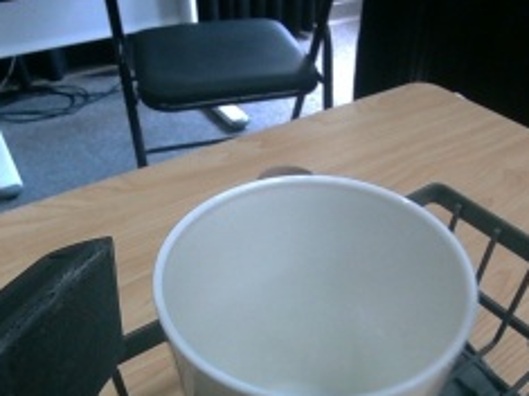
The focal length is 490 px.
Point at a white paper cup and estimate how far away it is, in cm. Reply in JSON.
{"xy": [316, 318], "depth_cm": 16.1}
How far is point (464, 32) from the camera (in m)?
1.316
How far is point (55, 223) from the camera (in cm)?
35.3
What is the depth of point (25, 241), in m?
0.339
